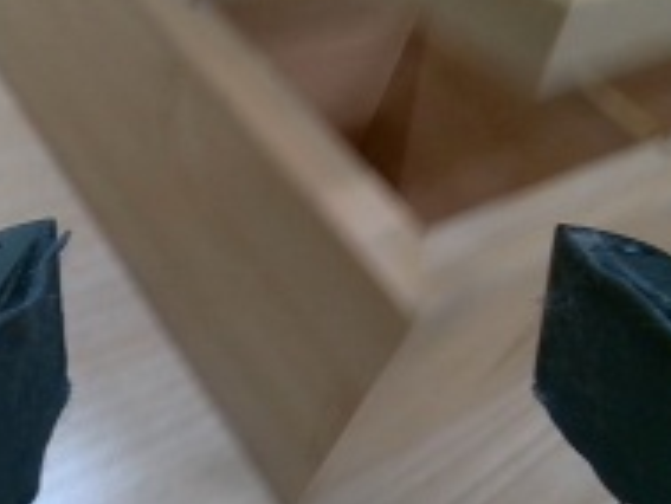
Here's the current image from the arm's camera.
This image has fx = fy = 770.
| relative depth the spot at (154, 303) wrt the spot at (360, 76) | -0.044 m |
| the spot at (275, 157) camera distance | 0.131 m |
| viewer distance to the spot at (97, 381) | 0.171 m |
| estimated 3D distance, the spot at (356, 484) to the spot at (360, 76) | 0.117 m |
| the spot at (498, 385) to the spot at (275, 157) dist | 0.095 m |
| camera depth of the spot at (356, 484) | 0.176 m |
